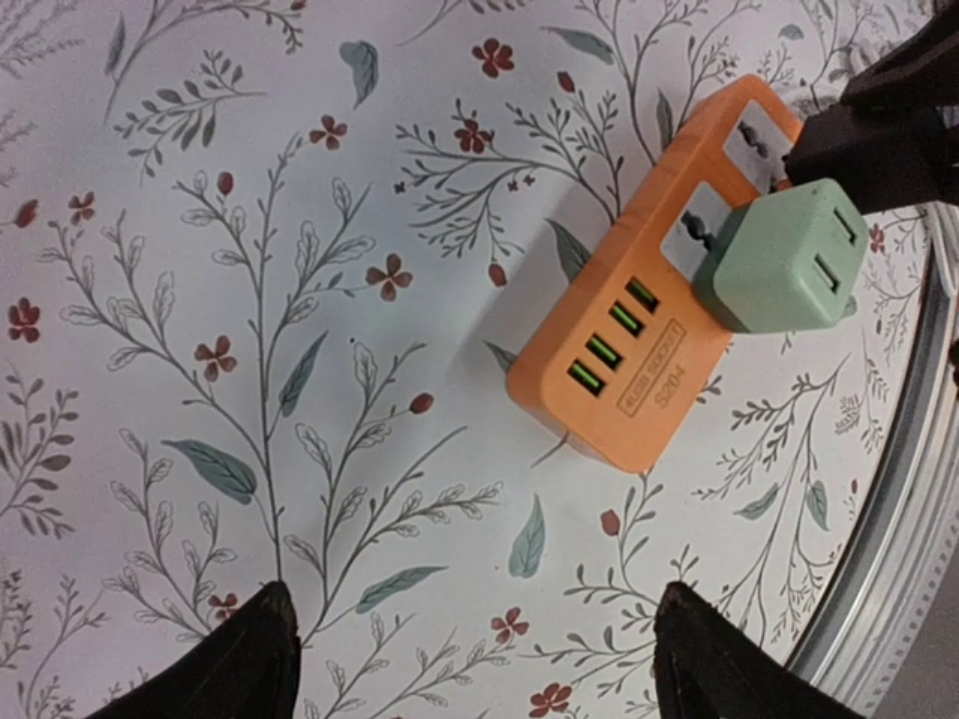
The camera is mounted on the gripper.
Taking x as the pixel column, increasing rightward, which object would argmin over x return: the cube @ column 781, row 268 or the orange power strip? the orange power strip
If I drag the orange power strip straight toward the cube @ column 781, row 268, which way does it move in the image, right or left? right
